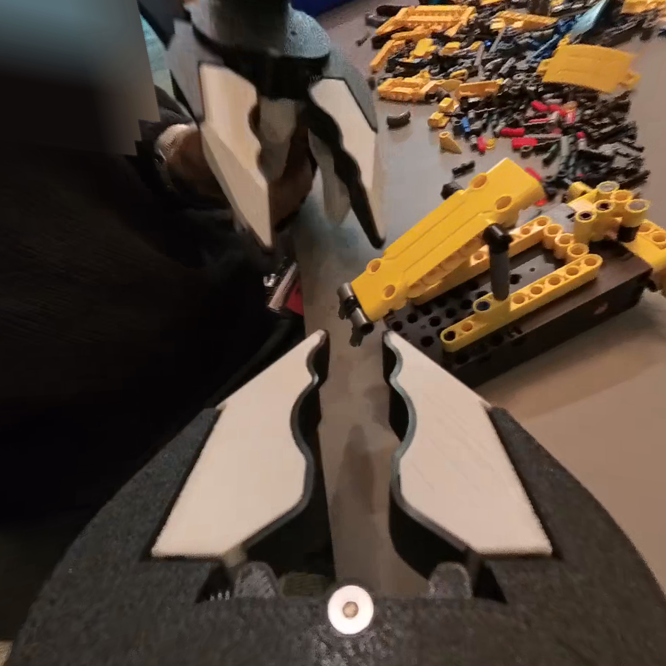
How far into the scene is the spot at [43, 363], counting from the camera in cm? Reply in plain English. Close to 24.6 centimeters.
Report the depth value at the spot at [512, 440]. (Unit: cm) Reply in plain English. Somewhere near 8.0 centimeters.
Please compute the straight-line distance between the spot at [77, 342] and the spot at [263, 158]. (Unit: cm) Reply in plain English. I get 16.7 centimeters.
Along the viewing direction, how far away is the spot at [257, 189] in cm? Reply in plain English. The depth is 17.2 centimeters.
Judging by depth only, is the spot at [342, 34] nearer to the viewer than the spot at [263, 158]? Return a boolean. False
